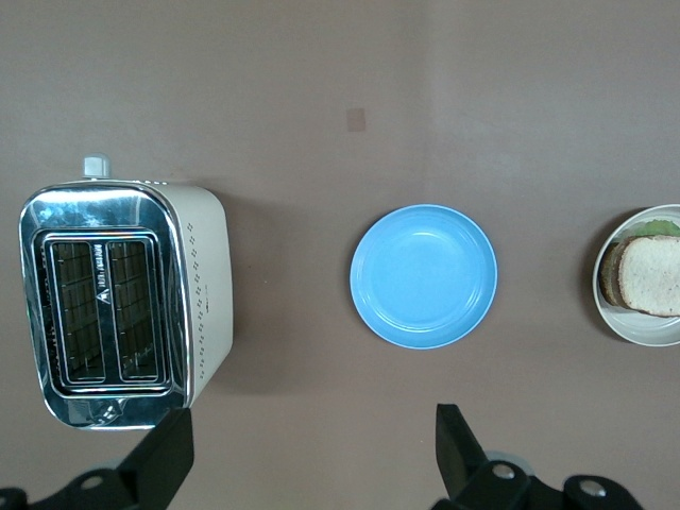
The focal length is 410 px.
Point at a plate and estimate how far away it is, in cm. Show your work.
Position in the image: (423, 273)
Endpoints: (350, 276), (496, 276)
Size in the image = 496 - 350 = 146 px
Physical size ≈ 19.9 cm
Depth = focal length * physical size / size in the image = 410 * 19.9 / 146 = 55.9 cm
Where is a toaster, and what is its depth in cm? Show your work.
Position in the image: (125, 266)
Endpoints: (119, 180), (139, 427)
Size in the image = sqrt((139 - 119)^2 + (427 - 180)^2) = 248 px
Physical size ≈ 24.4 cm
Depth = focal length * physical size / size in the image = 410 * 24.4 / 248 = 40.3 cm
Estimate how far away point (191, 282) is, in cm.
40.4
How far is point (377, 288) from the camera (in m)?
0.57
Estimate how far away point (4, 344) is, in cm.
57.6
